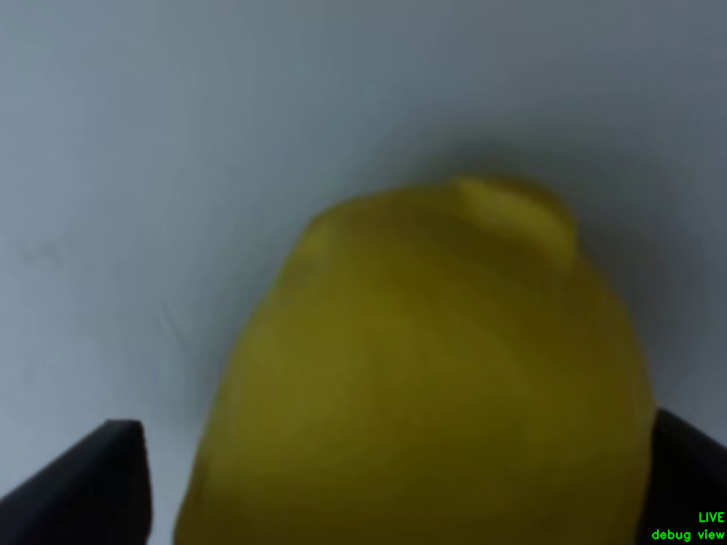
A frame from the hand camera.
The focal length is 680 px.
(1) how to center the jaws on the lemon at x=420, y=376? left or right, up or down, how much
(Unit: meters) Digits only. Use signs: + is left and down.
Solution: -0.003, -0.029
